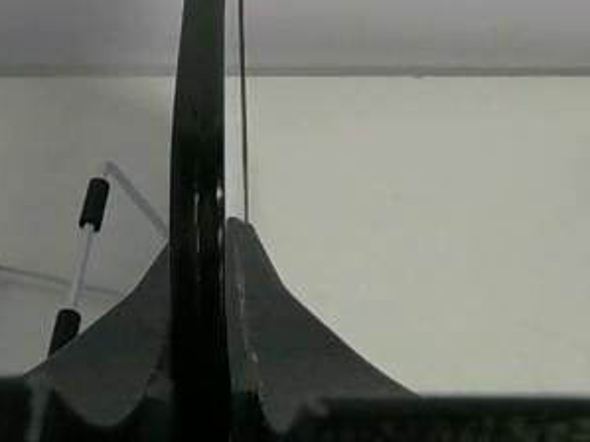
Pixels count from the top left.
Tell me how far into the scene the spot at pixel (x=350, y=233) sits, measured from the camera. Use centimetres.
56.6 centimetres

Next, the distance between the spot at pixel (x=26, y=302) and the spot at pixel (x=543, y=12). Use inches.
23.8 inches

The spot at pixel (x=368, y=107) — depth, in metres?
0.679 metres

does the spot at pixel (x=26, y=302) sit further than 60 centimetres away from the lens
no

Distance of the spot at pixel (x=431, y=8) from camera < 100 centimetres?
yes

